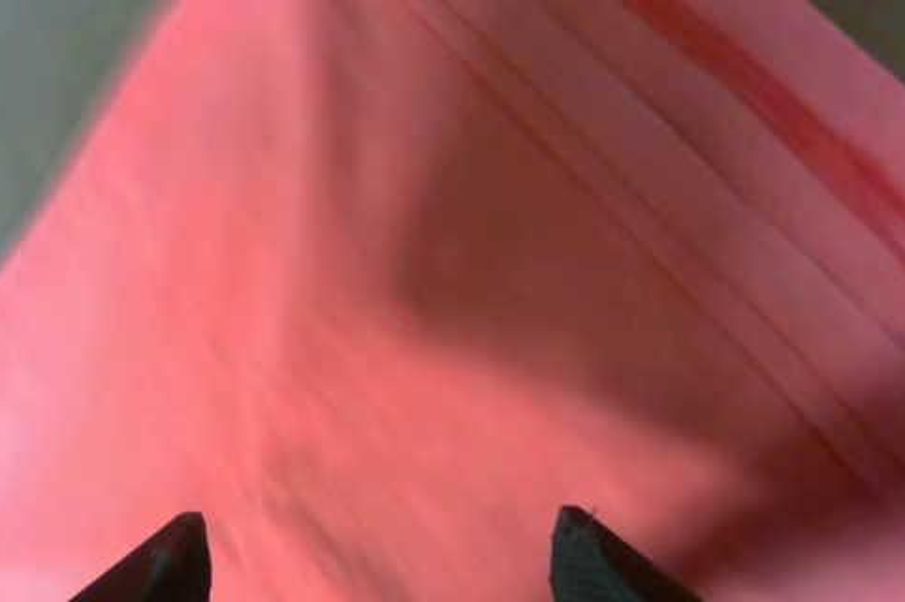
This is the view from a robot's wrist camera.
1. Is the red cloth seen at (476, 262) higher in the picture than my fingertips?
Yes.
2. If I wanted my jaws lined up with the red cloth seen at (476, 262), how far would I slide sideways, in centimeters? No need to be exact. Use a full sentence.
The arm's lateral step to align the jaws with the red cloth seen at (476, 262) is 2 cm right.
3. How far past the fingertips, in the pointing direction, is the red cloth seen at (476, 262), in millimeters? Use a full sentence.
Ignoring sideways offset, the red cloth seen at (476, 262) is ahead of the fingertips along the tool axis by 63 mm.
